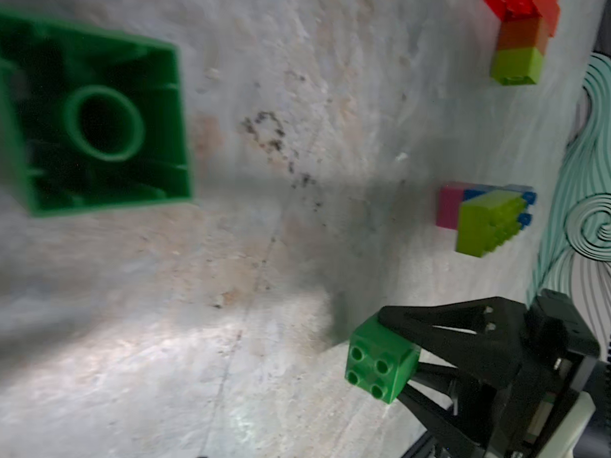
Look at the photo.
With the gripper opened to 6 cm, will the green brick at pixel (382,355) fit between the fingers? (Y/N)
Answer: Y
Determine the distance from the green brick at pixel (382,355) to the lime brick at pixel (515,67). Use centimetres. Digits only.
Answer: 25.1
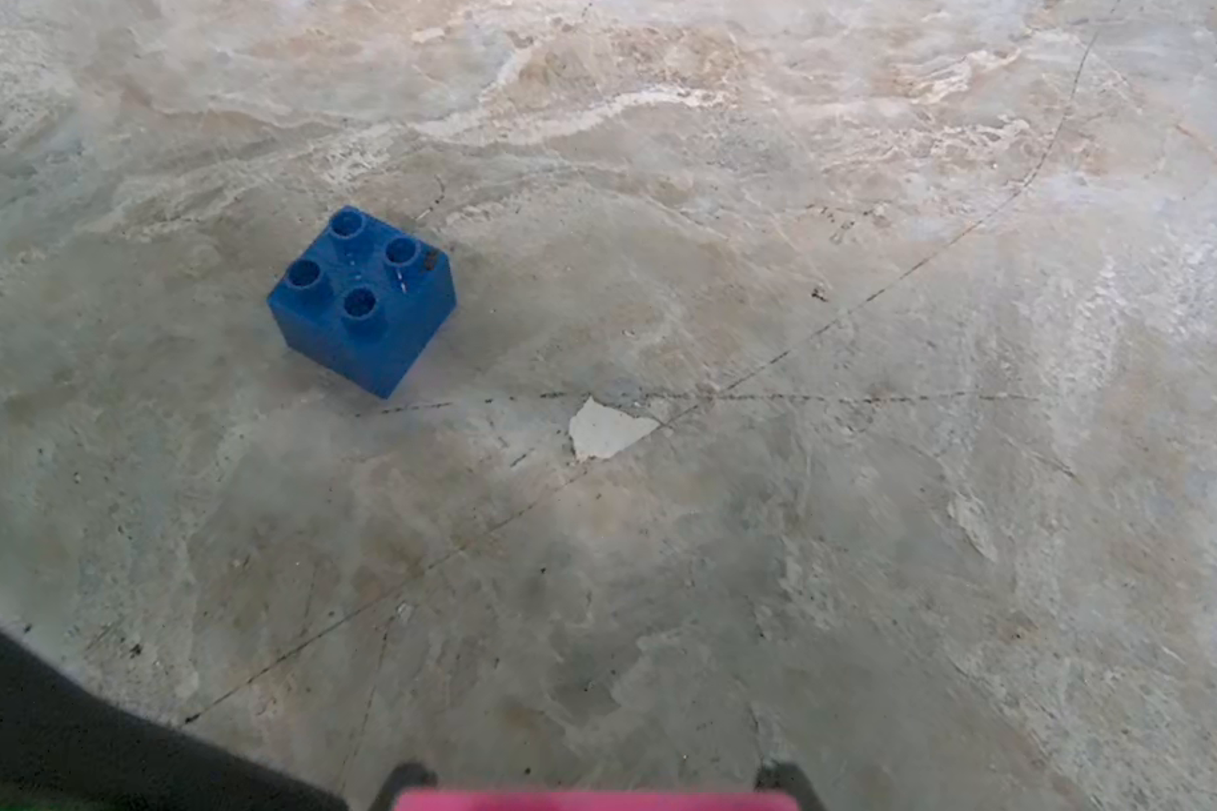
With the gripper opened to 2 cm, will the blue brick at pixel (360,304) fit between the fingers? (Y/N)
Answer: N
